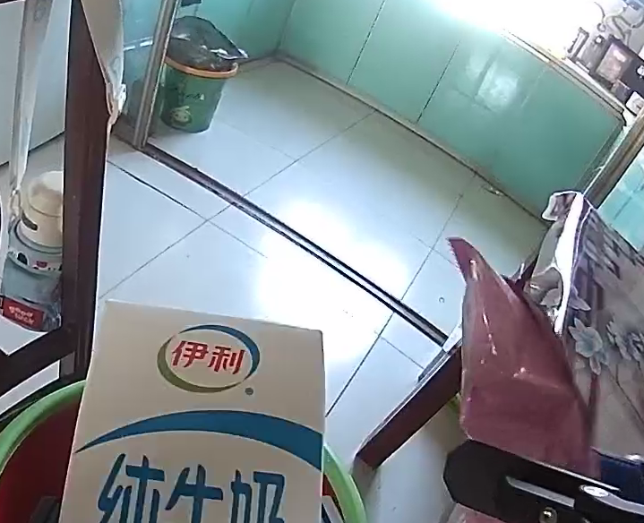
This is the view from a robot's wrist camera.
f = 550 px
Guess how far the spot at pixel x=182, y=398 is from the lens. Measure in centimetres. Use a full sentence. The spot at pixel x=182, y=398 appears at a camera distance of 10.5 cm.
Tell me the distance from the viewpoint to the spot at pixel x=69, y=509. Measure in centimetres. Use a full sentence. Seen from the camera, the spot at pixel x=69, y=509 lies at a depth of 8.6 cm.
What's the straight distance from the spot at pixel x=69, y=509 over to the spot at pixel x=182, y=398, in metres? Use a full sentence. Measured point to point, the spot at pixel x=69, y=509 and the spot at pixel x=182, y=398 are 0.032 m apart.
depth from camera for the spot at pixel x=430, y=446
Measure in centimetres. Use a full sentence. Along the camera's viewing axis, the spot at pixel x=430, y=446 is 130.4 cm out.
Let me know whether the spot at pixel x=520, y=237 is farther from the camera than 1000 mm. Yes
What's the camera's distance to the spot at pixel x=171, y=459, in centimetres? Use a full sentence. From the viewpoint of this photo, the spot at pixel x=171, y=459 is 9.7 cm away.
